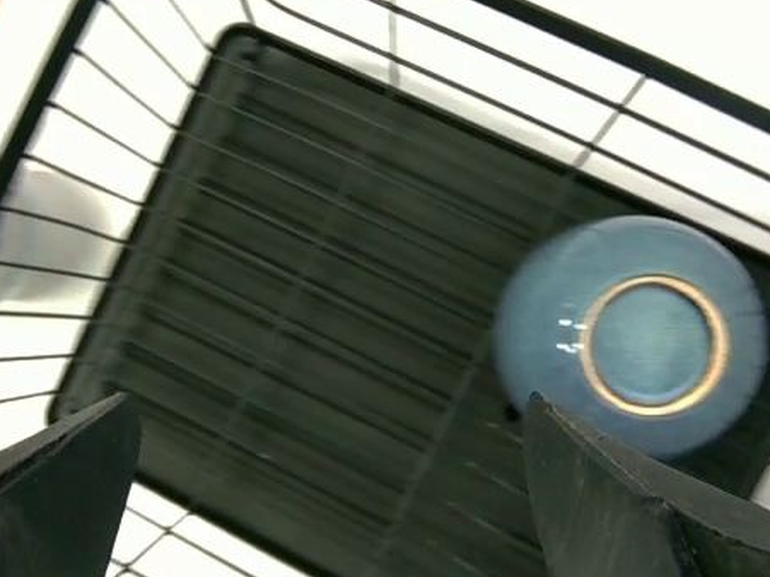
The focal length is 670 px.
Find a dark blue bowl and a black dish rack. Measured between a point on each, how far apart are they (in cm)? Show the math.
Dark blue bowl: pixel (632, 320), depth ≈ 31.9 cm
Black dish rack: pixel (325, 243), depth ≈ 42.9 cm
Gap across the image ≈ 15.9 cm
Depth gap = 42.9 − 31.9 = 11.0 cm
Straight-line distance = √(gap across the image² + depth gap²) = √(15.9² + 11.0²) = 19.3 cm
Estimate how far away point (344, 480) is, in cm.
42.6
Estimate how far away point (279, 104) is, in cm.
43.5
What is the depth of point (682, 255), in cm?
32.5
